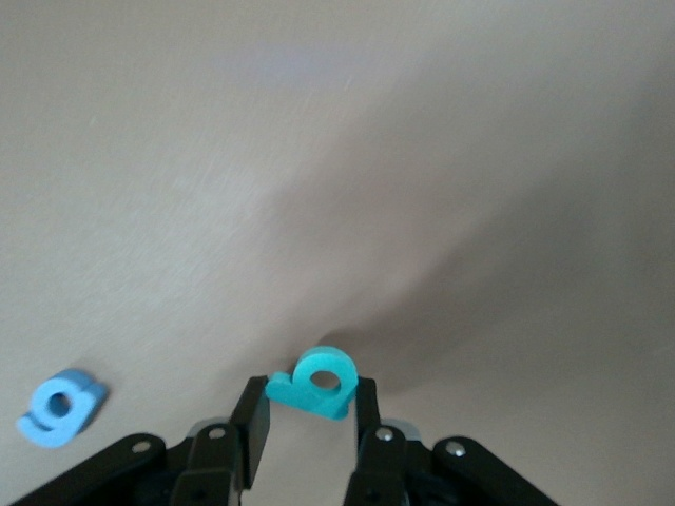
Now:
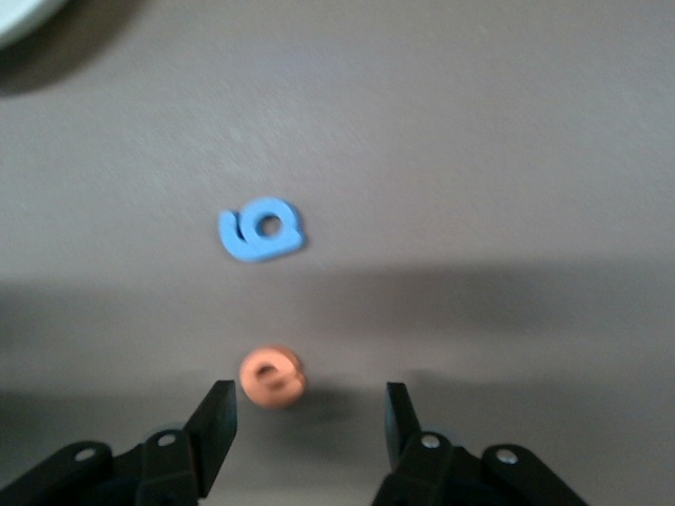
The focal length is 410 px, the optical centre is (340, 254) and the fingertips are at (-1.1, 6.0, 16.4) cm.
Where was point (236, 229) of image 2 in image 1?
[38, 425]
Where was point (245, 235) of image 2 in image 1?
[49, 424]
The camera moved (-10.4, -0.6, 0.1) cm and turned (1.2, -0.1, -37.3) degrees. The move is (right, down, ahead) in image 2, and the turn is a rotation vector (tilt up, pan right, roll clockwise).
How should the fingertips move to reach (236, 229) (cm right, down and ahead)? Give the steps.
Match in image 1: (38, 425)
Lens distortion: small
Corrected for the turn = (38, 425) rotated by (-1.2, 0.1, 37.3) degrees = (-7, 215)
Parallax in x = -7 − 236 = -243 px
Pixels from centre = -7 − 340 = -347 px
Depth = (focal length × move right − pixels from centre × move ahead) ÷ parallax = (410 × (-10.4) − (-347) × 0.1) ÷ (-243) = (-4264 − (-34.7)) ÷ (-243) = -4229.3 ÷ (-243) = 17.4 cm
Right of the camera = (x − centre x) × depth ÷ focal length = (236 − 340) × 17.4 ÷ 410 = -4.4 cm
Down from the camera = (y − centre y) × depth ÷ focal length = (229 − 254) × 17.4 ÷ 410 = -1.1 cm
Offset = (right, down, depth) − fingertips = (-4.4, -1.1, 17.4) − (-1.1, 6.0, 16.4) = (-3.3, -7.1, 1.0) cm
Between the fingers? no
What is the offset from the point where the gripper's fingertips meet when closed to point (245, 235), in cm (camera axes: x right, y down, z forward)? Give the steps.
Match in image 1: (49, 424)
Lens distortion: small
Corrected for the turn = (49, 424) rotated by (-1.2, 0.1, 37.3) degrees = (3, 221)
Parallax in x = 3 − 245 = -242 px
Pixels from centre = 3 − 340 = -337 px
Depth = (focal length × move right − pixels from centre × move ahead) ÷ parallax = (410 × (-10.4) − (-337) × 0.1) ÷ (-242) = (-4264 − (-33.7)) ÷ (-242) = -4230.3 ÷ (-242) = 17.5 cm
Right of the camera = (x − centre x) × depth ÷ focal length = (245 − 340) × 17.5 ÷ 410 = -4.1 cm
Down from the camera = (y − centre y) × depth ÷ focal length = (235 − 254) × 17.5 ÷ 410 = -0.8 cm
Offset = (right, down, depth) − fingertips = (-4.1, -0.8, 17.5) − (-1.1, 6.0, 16.4) = (-3.0, -6.8, 1.1) cm
Between the fingers? no
